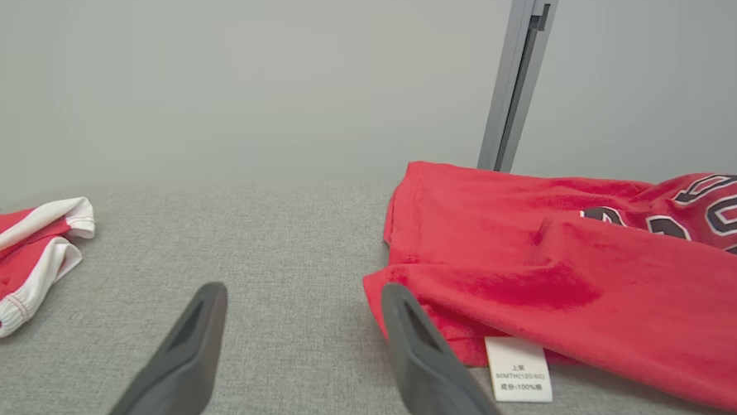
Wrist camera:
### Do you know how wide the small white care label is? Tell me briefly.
Somewhere near 2.7cm.

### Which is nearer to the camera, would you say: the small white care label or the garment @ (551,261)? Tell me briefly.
The small white care label.

